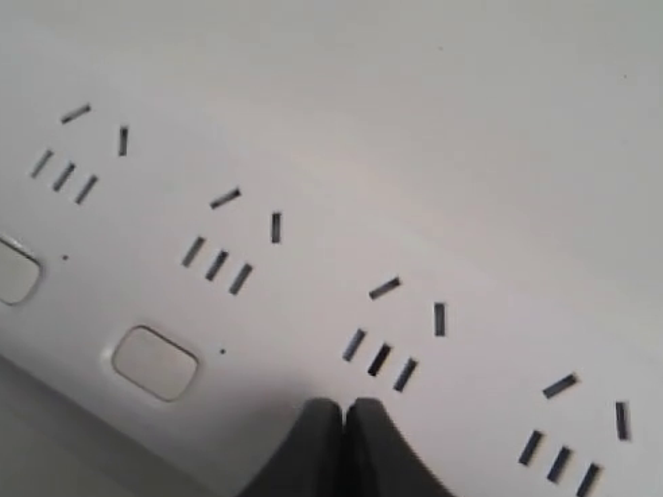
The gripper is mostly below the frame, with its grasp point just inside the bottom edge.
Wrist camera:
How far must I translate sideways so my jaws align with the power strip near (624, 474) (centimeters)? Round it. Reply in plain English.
Compared with the fingertips, the power strip near (624, 474) sits off to the side by 6 centimeters right.
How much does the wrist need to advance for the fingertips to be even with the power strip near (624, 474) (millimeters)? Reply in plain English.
In the pointing direction, the distance still to close between the jaws and the power strip near (624, 474) is 14 millimeters.
